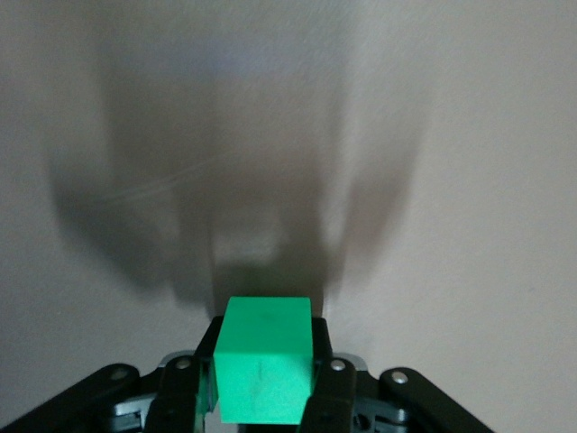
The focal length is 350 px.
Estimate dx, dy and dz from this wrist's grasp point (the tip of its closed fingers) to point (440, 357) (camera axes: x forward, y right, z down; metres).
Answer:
(0.017, 0.088, 0.009)

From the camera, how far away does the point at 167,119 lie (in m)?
0.130

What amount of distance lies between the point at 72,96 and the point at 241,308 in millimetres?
101

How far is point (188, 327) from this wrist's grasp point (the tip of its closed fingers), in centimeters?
4.1

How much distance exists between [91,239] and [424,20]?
155 millimetres

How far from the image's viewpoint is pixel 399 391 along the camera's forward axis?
0.335 ft

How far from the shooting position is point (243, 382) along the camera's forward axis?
0.394 ft

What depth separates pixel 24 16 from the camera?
0.117 metres

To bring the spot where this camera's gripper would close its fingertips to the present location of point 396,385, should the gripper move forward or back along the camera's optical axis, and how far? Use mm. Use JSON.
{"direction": "back", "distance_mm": 60}

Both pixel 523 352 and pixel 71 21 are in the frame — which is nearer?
pixel 71 21

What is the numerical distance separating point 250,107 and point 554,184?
0.424ft

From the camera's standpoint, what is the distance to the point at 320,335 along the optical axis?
14.1cm

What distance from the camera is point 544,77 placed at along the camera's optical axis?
12.7 centimetres

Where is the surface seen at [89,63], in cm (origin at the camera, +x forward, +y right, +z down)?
(12.2, -7.1, -5.5)

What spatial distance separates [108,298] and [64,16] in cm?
11.4

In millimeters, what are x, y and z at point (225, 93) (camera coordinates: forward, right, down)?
(127, -24, -46)

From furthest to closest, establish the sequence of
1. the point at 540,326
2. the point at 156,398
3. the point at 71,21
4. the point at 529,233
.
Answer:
the point at 540,326, the point at 529,233, the point at 71,21, the point at 156,398

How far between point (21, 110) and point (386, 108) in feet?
0.443

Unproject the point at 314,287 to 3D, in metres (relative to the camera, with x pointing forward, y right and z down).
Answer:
(0.162, 0.011, 0.031)

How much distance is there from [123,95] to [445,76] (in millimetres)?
117

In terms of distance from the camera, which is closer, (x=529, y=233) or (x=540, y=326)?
(x=529, y=233)

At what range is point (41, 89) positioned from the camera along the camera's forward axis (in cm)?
12.5

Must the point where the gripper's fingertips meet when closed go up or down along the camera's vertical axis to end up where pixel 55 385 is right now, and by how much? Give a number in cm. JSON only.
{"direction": "down", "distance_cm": 2.4}

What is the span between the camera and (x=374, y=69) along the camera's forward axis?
12.5cm

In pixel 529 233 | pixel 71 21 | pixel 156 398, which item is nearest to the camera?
pixel 156 398

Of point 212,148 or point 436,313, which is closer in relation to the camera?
point 212,148

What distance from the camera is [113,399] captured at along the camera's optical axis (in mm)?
101
